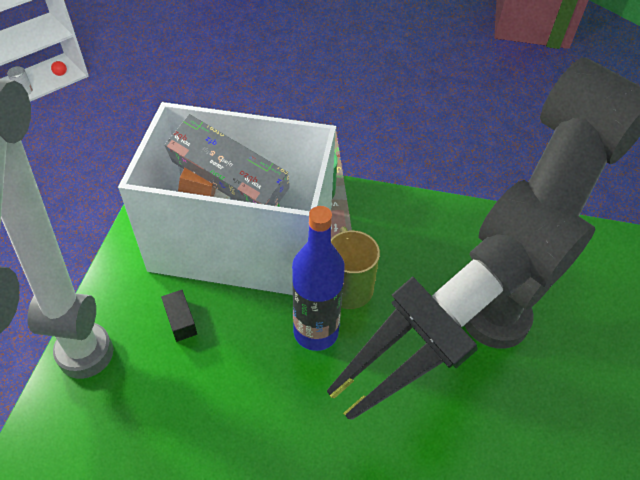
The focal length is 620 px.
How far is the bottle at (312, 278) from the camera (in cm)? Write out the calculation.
True span ≈ 7.3 cm
Edges: (292, 278), (343, 278)
Span in pixels = 343 - 292 = 51 px
Distance = focal length * true span / span in pixels = 620 * 7.3 / 51 = 88.7 cm
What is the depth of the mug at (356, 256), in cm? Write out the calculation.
True span ≈ 12.8 cm
Edges: (353, 231), (364, 304)
Span in pixels = sqrt((364 - 353)^2 + (304 - 231)^2) = 74 px
Distance = focal length * true span / span in pixels = 620 * 12.8 / 74 = 107.2 cm
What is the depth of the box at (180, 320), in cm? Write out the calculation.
True span ≈ 7.8 cm
Edges: (172, 293), (186, 337)
Span in pixels = sqrt((186 - 172)^2 + (337 - 293)^2) = 46 px
Distance = focal length * true span / span in pixels = 620 * 7.8 / 46 = 105.1 cm
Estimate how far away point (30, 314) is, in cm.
87.4
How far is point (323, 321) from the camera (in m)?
0.95
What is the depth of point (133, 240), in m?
1.15
